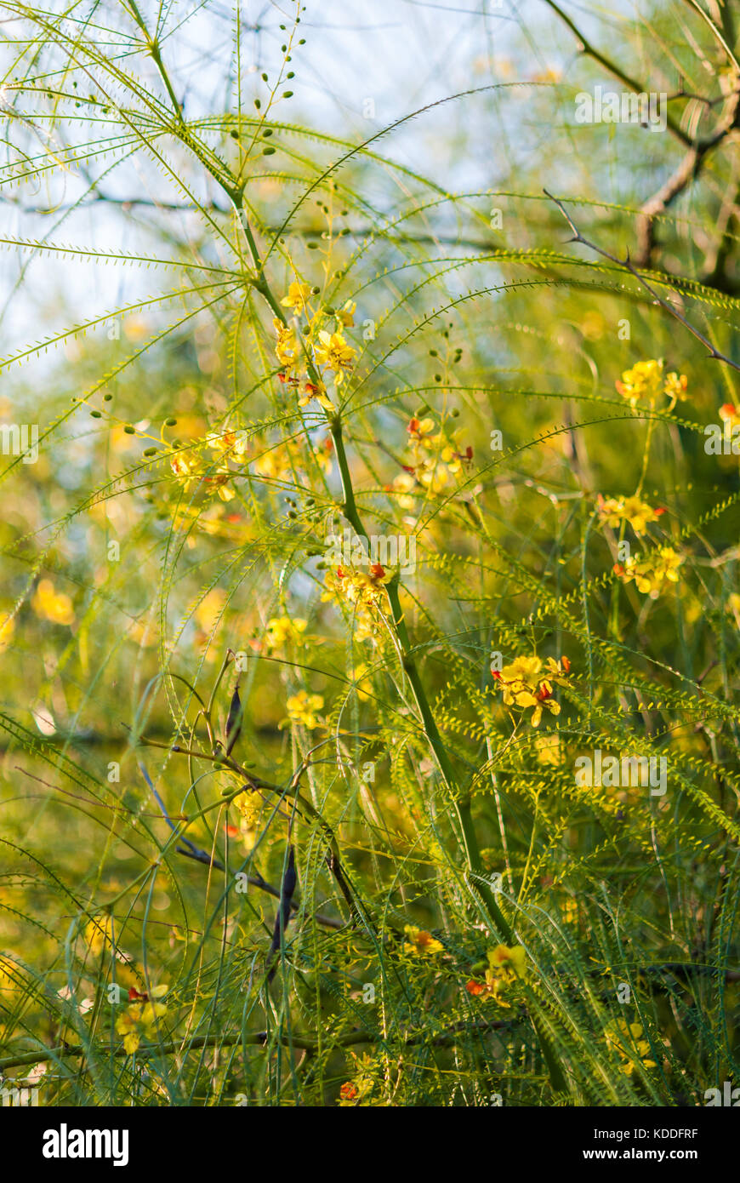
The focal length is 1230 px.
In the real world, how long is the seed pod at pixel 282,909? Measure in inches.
2.7 in.
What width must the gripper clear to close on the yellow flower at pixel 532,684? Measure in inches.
1.4 in.
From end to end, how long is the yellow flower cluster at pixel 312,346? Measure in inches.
2.7 in.
